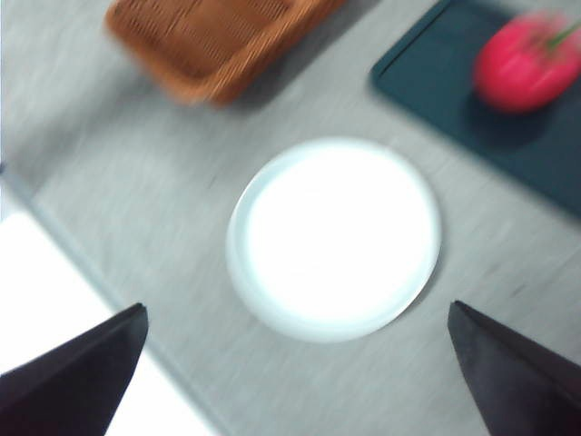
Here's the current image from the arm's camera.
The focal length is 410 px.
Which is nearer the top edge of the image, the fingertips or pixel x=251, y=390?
The fingertips.

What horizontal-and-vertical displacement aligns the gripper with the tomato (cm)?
right by 18.7; up by 6.8

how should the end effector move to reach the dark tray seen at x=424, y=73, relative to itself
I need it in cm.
right by 12.8; up by 5.7; forward by 33.7

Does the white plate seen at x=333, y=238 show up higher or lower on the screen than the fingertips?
Higher.

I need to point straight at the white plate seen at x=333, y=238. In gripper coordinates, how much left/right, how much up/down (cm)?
right by 3.3; down by 8.3

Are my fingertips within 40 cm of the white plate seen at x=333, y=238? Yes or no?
Yes.

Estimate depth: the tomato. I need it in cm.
33.2

